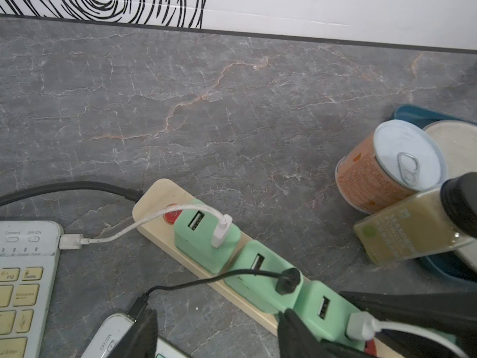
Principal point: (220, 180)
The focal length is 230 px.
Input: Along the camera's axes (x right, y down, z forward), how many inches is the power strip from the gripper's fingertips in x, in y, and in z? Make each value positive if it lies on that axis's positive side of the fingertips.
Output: [-1.9, -1.7, 4.3]
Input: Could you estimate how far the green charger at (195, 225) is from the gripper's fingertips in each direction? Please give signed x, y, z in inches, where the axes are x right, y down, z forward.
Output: [-0.6, -1.0, 2.2]
